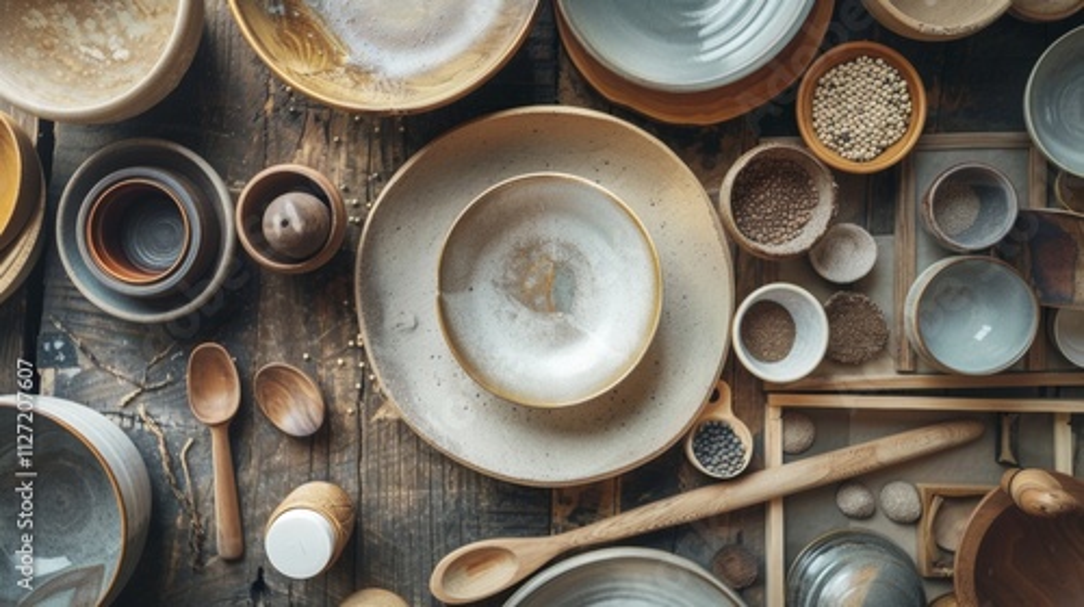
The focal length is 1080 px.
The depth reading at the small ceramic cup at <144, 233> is 768 mm.
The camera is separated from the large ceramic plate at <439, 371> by 762 mm.
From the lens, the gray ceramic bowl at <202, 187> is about 756 mm away.
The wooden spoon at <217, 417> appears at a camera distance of 763 mm.
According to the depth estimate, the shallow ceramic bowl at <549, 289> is 760 mm from the camera.
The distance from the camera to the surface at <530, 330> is 757 mm.
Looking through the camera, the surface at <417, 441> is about 778 mm away.
